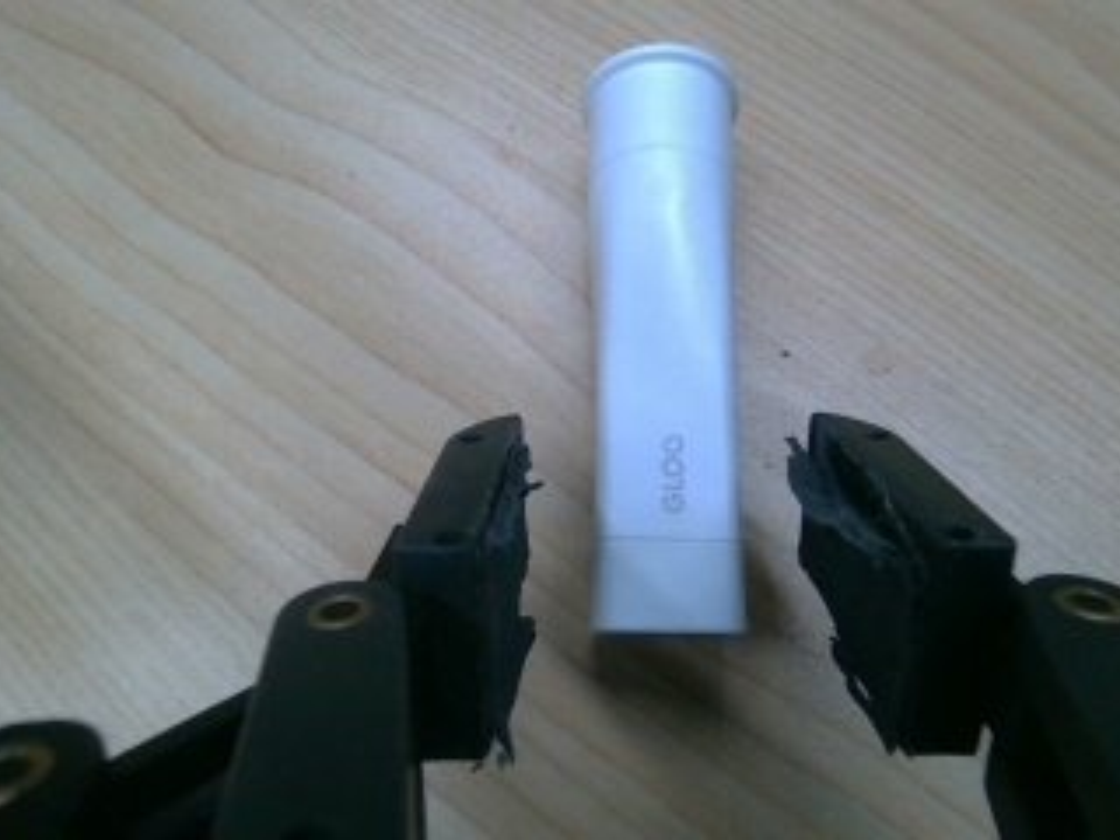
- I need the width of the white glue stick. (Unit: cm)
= 1.9
